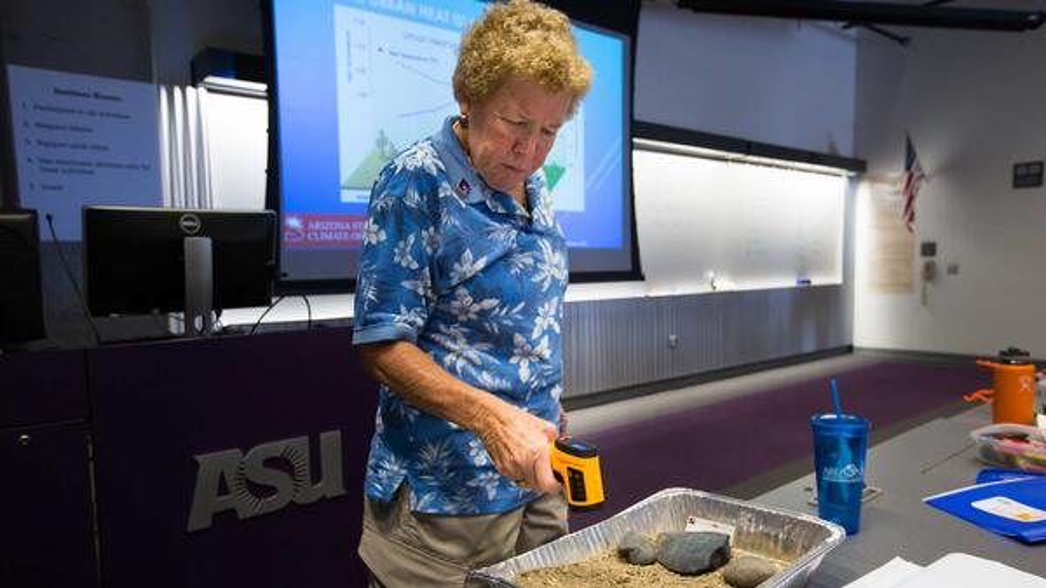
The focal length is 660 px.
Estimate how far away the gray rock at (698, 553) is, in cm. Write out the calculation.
Opposite edges: (655, 553), (730, 555)
Physical size ~ 8.5 cm
Apparent size = sqrt((730 - 655)**2 + (555 - 553)**2) = 75 px
Distance = focal length * physical size / apparent size = 660 * 8.5 / 75 = 74.8 cm
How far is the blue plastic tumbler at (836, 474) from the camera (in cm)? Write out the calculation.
Opposite edges: (853, 414), (848, 534)
Physical size ~ 16.4 cm
Apparent size = sqrt((853 - 848)**2 + (534 - 414)**2) = 120 px
Distance = focal length * physical size / apparent size = 660 * 16.4 / 120 = 90.2 cm
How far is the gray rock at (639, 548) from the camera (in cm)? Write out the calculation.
Opposite edges: (616, 549), (656, 549)
Physical size ~ 4.7 cm
Apparent size = 656 - 616 = 40 px
Distance = focal length * physical size / apparent size = 660 * 4.7 / 40 = 77.5 cm
